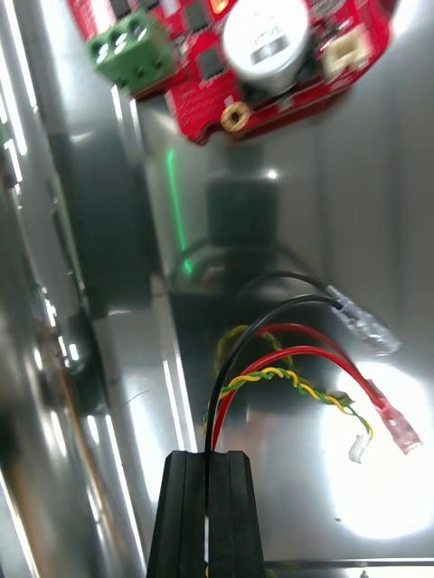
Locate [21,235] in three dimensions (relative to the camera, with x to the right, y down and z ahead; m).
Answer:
(-0.053, -0.015, 0.100)

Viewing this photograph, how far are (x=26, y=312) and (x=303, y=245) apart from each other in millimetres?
81

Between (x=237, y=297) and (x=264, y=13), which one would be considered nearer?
(x=264, y=13)

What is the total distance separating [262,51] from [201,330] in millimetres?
74

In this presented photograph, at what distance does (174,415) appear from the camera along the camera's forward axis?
119mm

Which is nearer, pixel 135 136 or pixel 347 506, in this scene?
pixel 135 136

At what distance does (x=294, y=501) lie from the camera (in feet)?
0.40

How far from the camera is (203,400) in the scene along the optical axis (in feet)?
0.38

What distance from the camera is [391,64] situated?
89mm

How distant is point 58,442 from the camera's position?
0.11 metres

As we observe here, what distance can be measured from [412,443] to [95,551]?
0.11m

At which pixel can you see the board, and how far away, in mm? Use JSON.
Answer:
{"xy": [244, 64], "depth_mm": 68}

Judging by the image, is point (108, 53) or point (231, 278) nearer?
point (108, 53)

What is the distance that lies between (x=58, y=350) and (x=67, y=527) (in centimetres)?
5.6

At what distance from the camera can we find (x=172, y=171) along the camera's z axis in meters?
0.10

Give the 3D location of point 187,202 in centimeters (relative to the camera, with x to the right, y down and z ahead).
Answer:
(-0.6, -2.5, 10.2)

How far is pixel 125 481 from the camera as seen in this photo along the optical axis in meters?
0.12

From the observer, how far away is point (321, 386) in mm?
111
